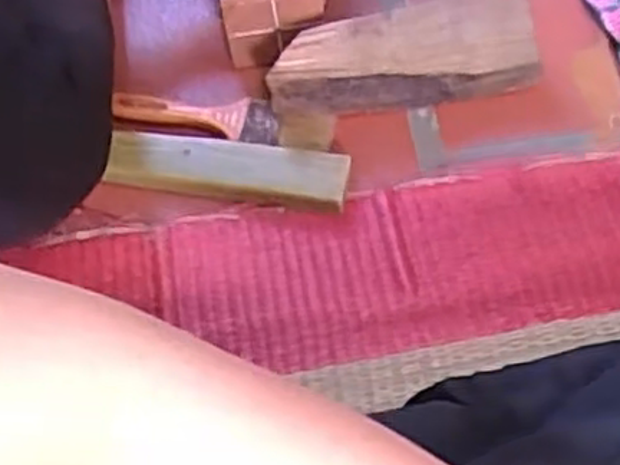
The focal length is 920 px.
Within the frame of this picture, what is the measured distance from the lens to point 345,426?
287 mm

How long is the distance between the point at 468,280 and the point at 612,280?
9.5cm

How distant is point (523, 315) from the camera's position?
580 mm

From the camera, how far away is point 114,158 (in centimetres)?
63.0

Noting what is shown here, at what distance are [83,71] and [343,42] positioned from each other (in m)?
0.17

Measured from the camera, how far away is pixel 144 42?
0.73 m

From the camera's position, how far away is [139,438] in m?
0.27

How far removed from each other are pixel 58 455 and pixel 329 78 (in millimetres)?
409

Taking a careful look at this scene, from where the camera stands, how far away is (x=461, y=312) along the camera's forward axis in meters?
0.58

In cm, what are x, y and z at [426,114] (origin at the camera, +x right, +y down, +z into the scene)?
(8.6, -8.7, 66.0)

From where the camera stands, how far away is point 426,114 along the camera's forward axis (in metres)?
0.66

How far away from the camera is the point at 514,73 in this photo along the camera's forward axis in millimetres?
645

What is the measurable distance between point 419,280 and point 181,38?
276 millimetres

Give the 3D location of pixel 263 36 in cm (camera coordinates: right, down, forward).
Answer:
(-3.3, -14.3, 66.3)

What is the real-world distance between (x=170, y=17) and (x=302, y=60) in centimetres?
16.3

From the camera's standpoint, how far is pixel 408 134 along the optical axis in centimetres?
67.0

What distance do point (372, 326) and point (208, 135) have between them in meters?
0.18

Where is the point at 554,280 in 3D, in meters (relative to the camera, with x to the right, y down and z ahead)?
(0.161, 0.031, 0.594)
